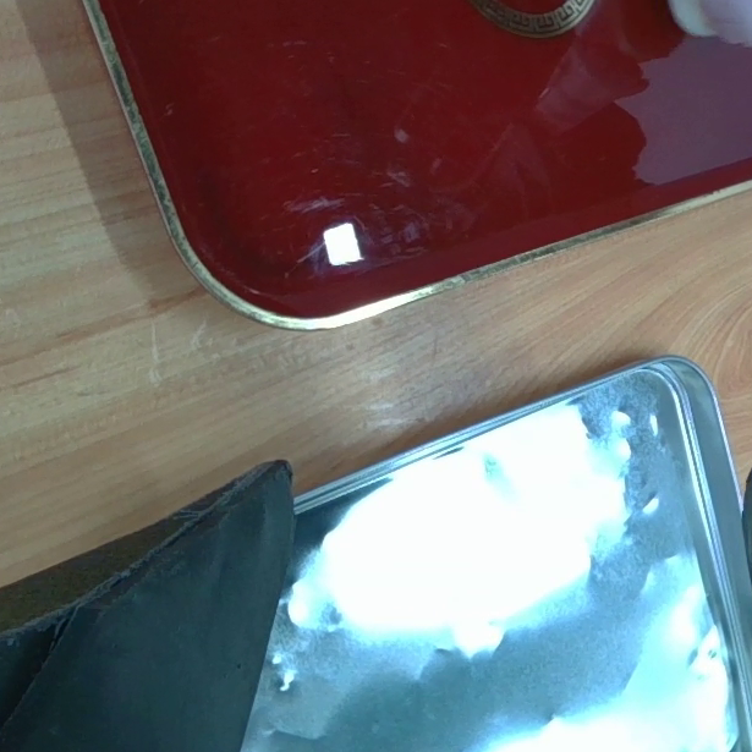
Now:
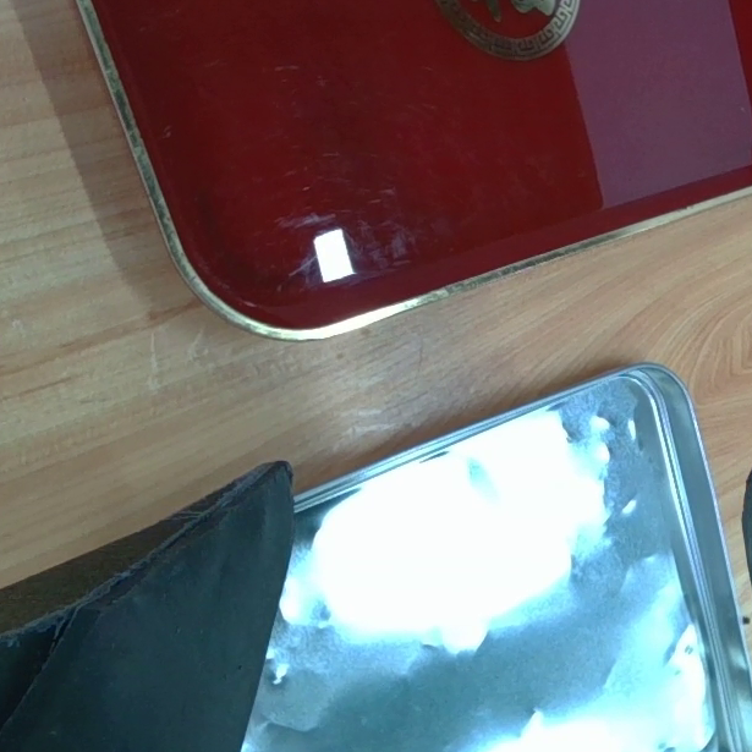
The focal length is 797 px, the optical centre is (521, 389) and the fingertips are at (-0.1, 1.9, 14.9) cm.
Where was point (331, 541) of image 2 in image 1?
[341, 542]
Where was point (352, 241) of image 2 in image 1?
[363, 226]
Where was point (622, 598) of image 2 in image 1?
[643, 600]
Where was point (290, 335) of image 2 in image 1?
[297, 325]
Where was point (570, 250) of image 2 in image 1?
[590, 236]
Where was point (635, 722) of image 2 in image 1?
[656, 728]
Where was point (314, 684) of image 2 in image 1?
[324, 690]
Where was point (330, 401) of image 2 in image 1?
[340, 394]
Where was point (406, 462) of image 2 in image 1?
[418, 459]
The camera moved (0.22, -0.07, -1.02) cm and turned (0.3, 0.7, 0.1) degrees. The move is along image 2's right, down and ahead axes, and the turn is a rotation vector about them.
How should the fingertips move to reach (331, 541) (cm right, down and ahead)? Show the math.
In image 1: (341, 542)
Lens distortion: small
Corrected for the turn = (341, 542) rotated by (-0.3, -0.7, -0.1) degrees = (331, 547)
Shift in y = 547 − 541 = 6 px, too small to triangulate
Estimated depth ≈ 21.2 cm
Right of the camera = (x − centre x) × depth ÷ focal length = (331 − 521) × 21.2 ÷ 797 = -5.1 cm
Down from the camera = (y − centre y) × depth ÷ focal length = (541 − 389) × 21.2 ÷ 797 = 4.0 cm
From the fingertips = (right, down, depth) − fingertips = (-5.1, 4.0, 21.2) − (-0.1, 1.9, 14.9) = (-5.0, 2.1, 6.3) cm
Would closing now pinch that exact spot? no
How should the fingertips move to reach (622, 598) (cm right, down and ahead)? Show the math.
In image 1: (643, 600)
Lens distortion: small, but there's too little parallax to triangulate reliably
Estimated depth ≈ 26.8 cm
Right of the camera = (x − centre x) × depth ÷ focal length = (622 − 521) × 26.8 ÷ 797 = 3.4 cm
Down from the camera = (y − centre y) × depth ÷ focal length = (598 − 389) × 26.8 ÷ 797 = 7.0 cm
From the fingertips = (right, down, depth) − fingertips = (3.4, 7.0, 26.8) − (-0.1, 1.9, 14.9) = (3.5, 5.1, 11.9) cm
Would closing now pinch that exact spot? no
